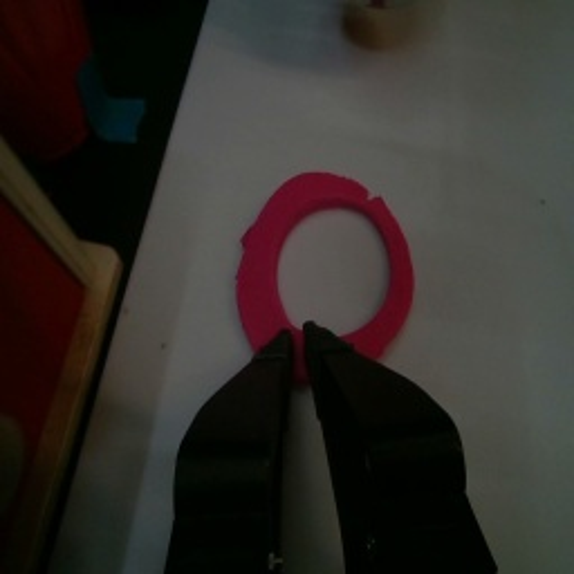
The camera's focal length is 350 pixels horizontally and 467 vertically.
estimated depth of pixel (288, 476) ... 131 mm
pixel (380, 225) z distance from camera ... 166 mm
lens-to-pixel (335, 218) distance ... 169 mm
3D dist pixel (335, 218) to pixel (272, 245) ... 33 mm
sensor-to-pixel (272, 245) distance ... 159 mm
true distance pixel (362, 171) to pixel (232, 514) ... 143 mm
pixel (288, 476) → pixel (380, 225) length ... 94 mm
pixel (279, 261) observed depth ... 160 mm
